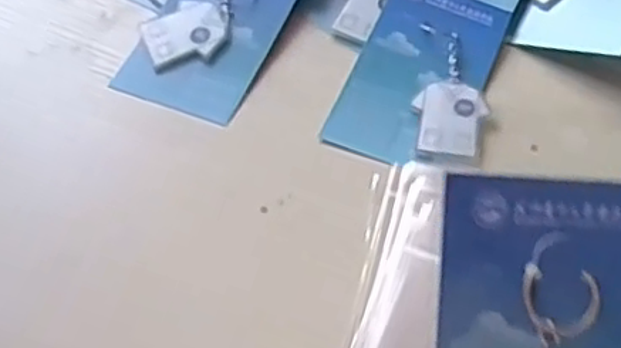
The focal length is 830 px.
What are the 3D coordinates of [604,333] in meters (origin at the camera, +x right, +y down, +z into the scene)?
(0.097, 0.052, 0.267)

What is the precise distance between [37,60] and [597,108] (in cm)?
35.2

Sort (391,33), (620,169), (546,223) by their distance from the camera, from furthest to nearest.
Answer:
1. (391,33)
2. (620,169)
3. (546,223)

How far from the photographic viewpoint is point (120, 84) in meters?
0.526

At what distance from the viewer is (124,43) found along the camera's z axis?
54.1 cm

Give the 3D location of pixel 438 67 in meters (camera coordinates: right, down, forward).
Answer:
(0.080, -0.067, 0.507)

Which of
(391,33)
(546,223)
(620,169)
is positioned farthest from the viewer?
(391,33)

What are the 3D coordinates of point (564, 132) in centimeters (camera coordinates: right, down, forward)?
(15.3, -2.4, 48.1)

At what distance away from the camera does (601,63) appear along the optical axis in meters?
0.499

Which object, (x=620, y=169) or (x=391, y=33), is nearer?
(x=620, y=169)

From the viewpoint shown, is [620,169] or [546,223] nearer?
[546,223]

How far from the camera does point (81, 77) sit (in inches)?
21.05

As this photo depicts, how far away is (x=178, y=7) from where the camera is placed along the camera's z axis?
21.61 inches

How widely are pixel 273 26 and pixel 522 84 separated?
0.164 meters

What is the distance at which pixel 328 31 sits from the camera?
53.1 cm

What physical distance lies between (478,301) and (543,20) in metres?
0.308

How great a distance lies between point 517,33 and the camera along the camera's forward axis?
527 mm

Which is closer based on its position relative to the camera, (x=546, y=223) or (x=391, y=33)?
(x=546, y=223)

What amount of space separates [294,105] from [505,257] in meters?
0.255

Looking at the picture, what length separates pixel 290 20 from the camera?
53.5cm

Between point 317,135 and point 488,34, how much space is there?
130mm

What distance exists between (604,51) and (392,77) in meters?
0.134

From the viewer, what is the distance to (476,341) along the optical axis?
27.3 centimetres
